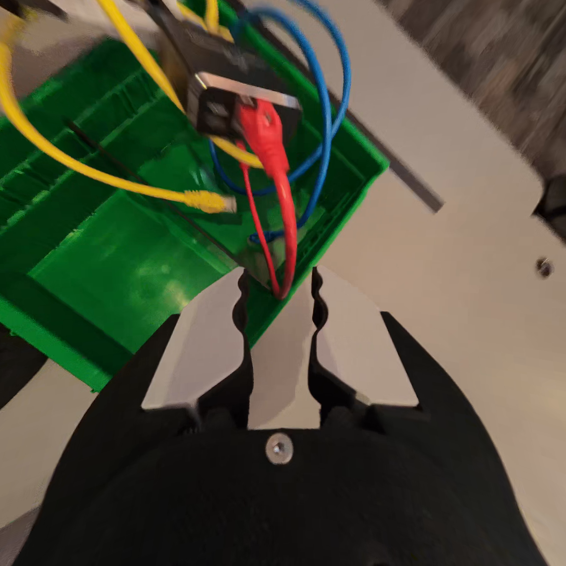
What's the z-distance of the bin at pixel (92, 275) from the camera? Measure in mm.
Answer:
approx. 240 mm
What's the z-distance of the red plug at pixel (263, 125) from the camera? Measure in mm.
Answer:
approx. 98 mm
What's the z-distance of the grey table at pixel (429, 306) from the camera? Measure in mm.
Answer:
approx. 317 mm
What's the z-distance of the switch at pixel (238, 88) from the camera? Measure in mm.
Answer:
approx. 94 mm
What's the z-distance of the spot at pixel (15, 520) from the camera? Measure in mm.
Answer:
approx. 211 mm
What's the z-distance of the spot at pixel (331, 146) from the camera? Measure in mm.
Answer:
approx. 216 mm
